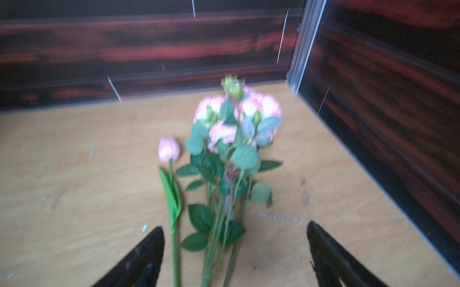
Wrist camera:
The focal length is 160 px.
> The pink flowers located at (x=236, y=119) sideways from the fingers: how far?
4mm to the right.
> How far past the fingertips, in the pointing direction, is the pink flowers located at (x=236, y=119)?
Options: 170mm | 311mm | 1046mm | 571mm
170mm
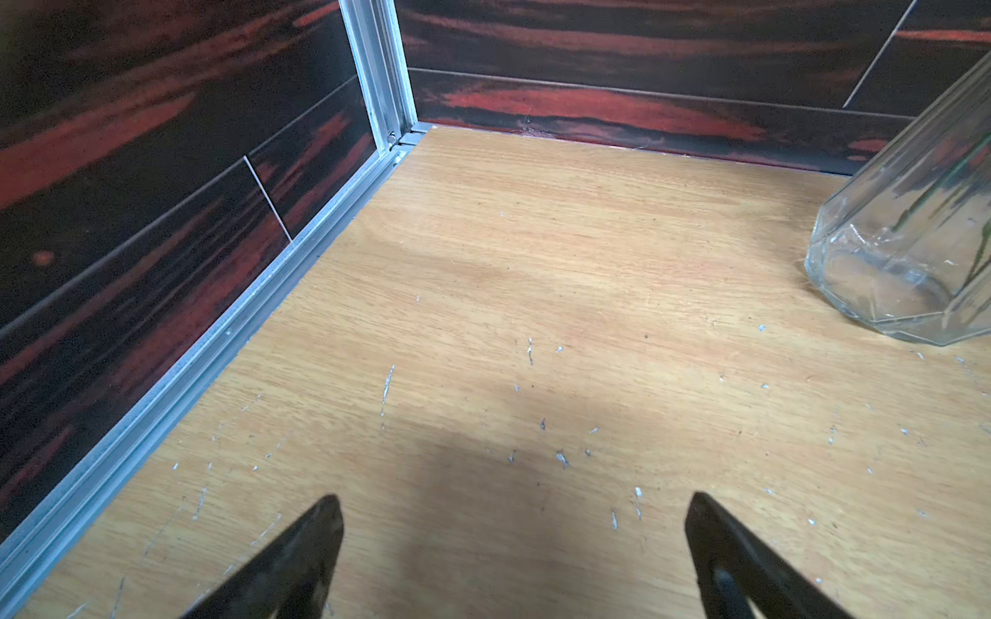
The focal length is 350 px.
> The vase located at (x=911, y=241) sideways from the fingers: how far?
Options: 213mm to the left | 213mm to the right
213mm to the right
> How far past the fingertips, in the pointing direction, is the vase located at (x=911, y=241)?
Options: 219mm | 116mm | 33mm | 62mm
116mm
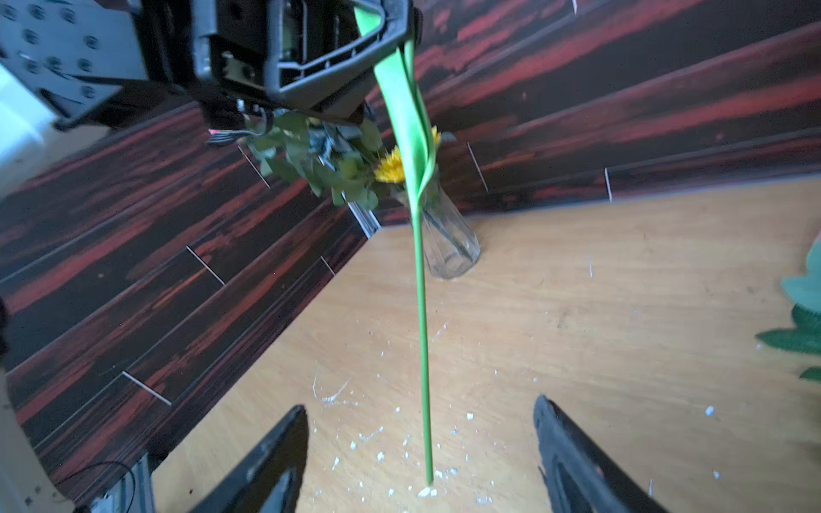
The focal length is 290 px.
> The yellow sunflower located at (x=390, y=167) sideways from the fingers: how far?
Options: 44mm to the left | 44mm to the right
44mm to the left
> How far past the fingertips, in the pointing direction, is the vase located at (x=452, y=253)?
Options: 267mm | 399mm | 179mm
399mm
